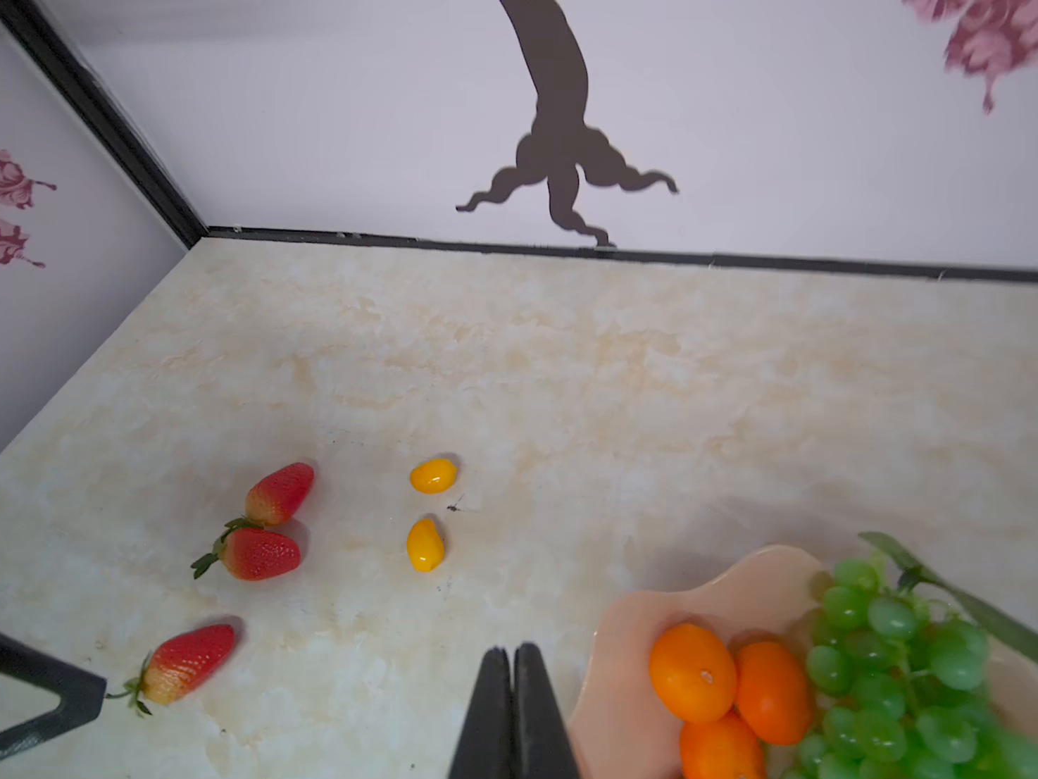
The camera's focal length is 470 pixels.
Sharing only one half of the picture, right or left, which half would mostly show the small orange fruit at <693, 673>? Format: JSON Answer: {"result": "right"}
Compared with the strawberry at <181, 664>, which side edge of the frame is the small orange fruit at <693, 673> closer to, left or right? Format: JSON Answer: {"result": "right"}
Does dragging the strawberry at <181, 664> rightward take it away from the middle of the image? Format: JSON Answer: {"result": "no"}
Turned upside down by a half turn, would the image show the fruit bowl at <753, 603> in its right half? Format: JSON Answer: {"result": "no"}
